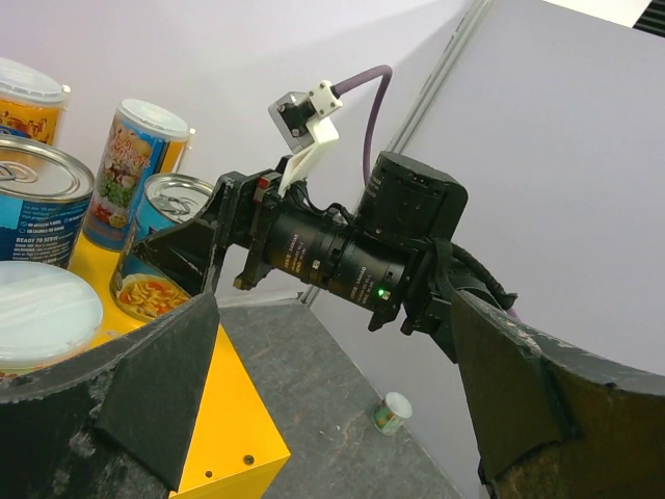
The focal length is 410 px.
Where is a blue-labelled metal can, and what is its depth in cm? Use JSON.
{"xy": [174, 197], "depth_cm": 33.5}
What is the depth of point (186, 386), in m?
0.118
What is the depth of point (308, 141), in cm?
29.4
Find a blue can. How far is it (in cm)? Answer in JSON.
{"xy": [149, 137], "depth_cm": 36.9}
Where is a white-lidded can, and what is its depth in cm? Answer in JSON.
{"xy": [393, 411], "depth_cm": 87.3}
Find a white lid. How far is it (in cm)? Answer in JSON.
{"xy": [52, 312], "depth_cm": 21.6}
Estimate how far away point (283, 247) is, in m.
0.308
